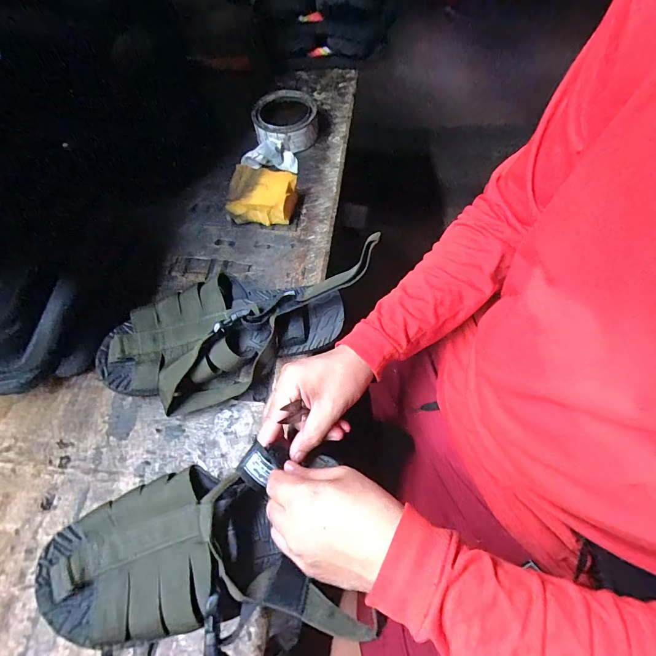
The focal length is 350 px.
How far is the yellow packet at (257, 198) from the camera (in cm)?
50.9
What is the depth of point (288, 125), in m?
0.551
